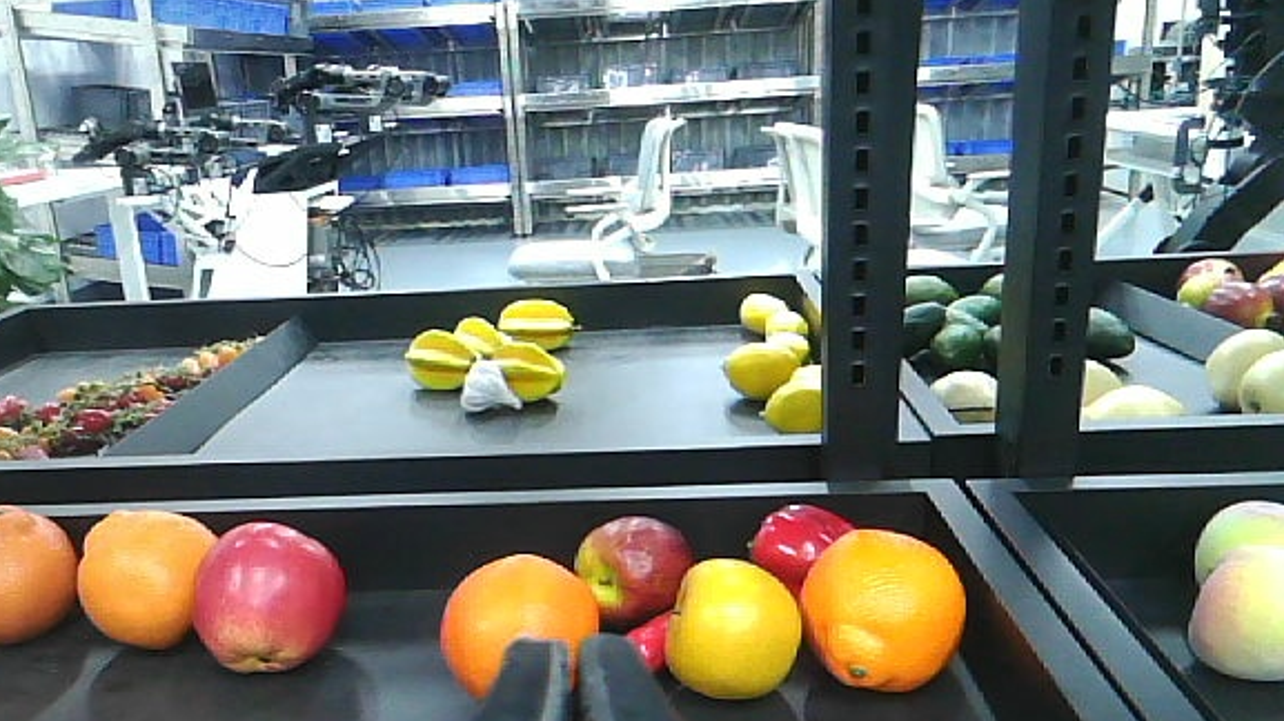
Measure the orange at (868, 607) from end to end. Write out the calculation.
True size ≈ 9.3 cm
Edge pixels: (799, 598), (964, 621)
Size in pixels = √((964 − 799)² + (621 − 598)²) = 167 px
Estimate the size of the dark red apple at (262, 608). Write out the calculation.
True size ≈ 9.5 cm
Edge pixels: (232, 669), (300, 532)
Size in pixels = √((300 − 232)² + (669 − 532)²) = 153 px
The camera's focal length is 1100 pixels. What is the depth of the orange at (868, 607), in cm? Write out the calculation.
Distance from the camera = focal length × true size / size in pixels = 1100 × 9.3 / 167 = 61.3 cm
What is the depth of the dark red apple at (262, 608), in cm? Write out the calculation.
Distance from the camera = focal length × true size / size in pixels = 1100 × 9.5 / 153 = 68.3 cm
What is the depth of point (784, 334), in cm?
131.7
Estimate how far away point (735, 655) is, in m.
0.62
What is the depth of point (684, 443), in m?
0.90
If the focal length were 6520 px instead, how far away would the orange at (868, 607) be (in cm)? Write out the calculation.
Distance from the camera = focal length × true size / size in pixels = 6520 × 9.3 / 167 = 363.1 cm
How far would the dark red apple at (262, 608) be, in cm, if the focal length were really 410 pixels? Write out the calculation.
Distance from the camera = focal length × true size / size in pixels = 410 × 9.5 / 153 = 25.5 cm
